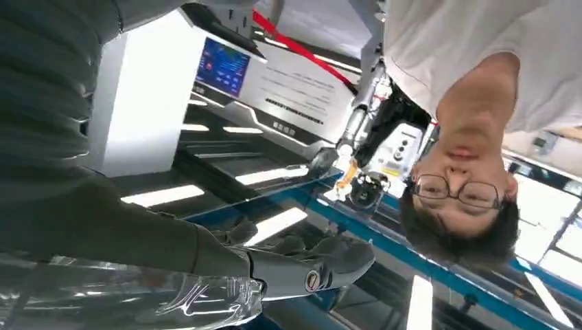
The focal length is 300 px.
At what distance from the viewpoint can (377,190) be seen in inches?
80.72

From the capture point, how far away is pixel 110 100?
286.0 cm

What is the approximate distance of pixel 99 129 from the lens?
2.95 meters

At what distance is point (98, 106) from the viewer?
294.3 centimetres

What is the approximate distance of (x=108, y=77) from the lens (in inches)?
112.59

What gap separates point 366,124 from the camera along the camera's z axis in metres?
1.92

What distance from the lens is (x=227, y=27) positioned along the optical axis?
4.044 ft

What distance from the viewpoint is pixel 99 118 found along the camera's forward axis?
294.0 cm
